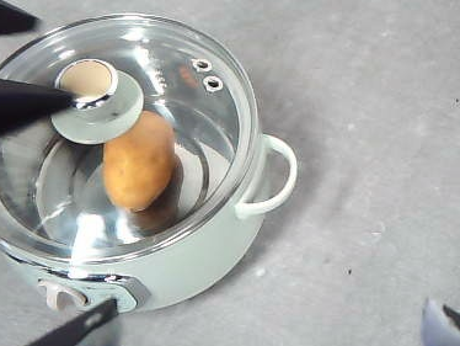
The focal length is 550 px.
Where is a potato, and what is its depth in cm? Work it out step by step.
Position in the image: (138, 158)
Opposite edges: (103, 161), (175, 161)
Size in pixels = 175 − 103 = 72 px
Actual size ≈ 6.1 cm
Distance = focal length × actual size ÷ size in pixels = 550 × 6.1 ÷ 72 = 46.6 cm
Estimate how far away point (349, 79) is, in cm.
63.5
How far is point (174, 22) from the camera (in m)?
0.49
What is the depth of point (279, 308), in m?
0.52
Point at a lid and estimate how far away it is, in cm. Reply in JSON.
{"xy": [35, 185], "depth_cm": 52.0}
